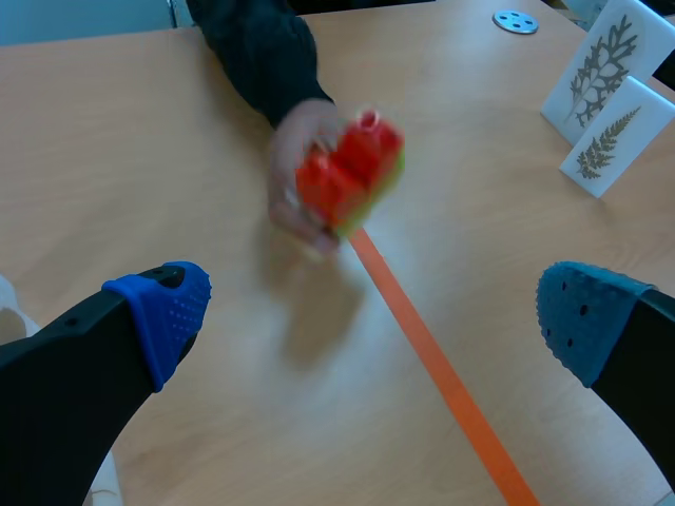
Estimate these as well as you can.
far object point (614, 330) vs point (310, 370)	point (310, 370)
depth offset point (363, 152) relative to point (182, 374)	-1.7 inches
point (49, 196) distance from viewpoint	14.2 inches
